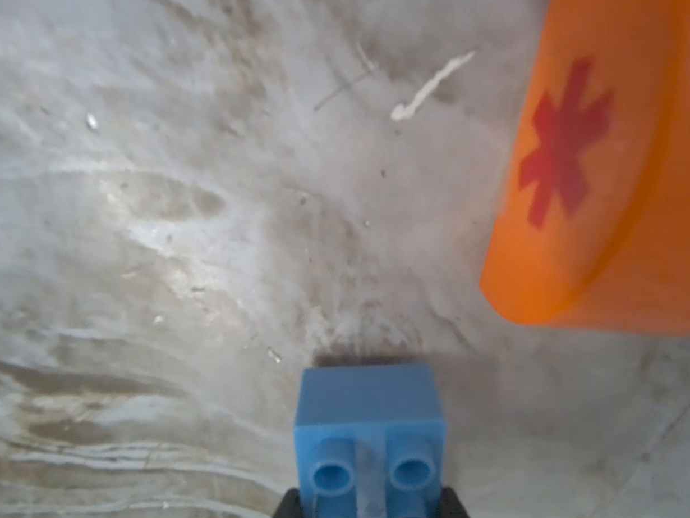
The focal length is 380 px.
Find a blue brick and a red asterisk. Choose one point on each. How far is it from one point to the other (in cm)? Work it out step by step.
Blue brick: at (371, 428), depth ≈ 7.8 cm
Red asterisk: at (569, 128), depth ≈ 5.9 cm
Difference across the image ≈ 5.9 cm
Depth difference = 7.8 − 5.9 = 1.9 cm
Straight-line distance = √(difference across the image² + depth difference²) = √(5.9² + 1.9²) = 6.2 cm
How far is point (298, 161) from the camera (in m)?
0.077
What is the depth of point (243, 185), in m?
0.079
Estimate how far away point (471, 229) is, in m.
0.086
